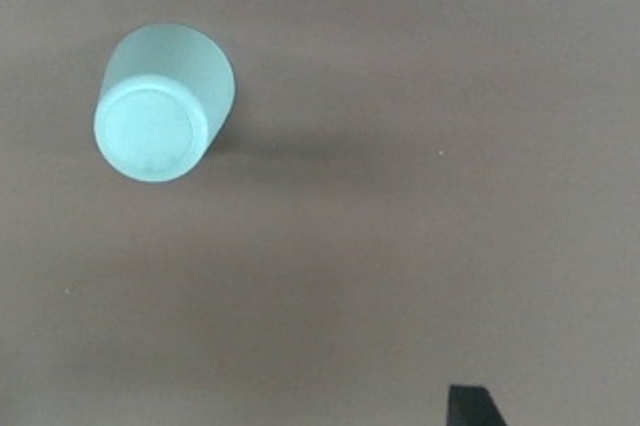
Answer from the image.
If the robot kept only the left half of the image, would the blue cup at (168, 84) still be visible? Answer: yes
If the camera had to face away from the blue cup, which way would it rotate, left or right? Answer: right
